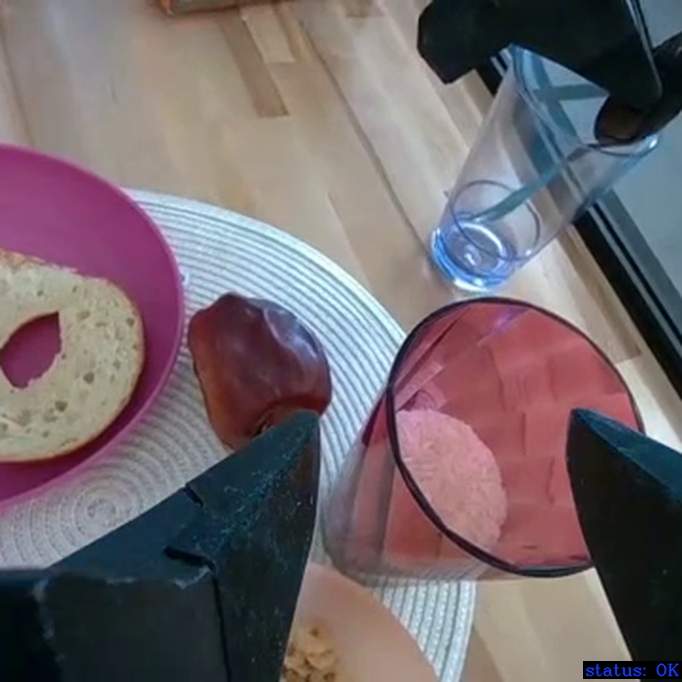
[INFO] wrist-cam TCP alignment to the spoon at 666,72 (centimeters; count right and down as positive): +10.2, -7.1
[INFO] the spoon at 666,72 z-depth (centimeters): 25.7
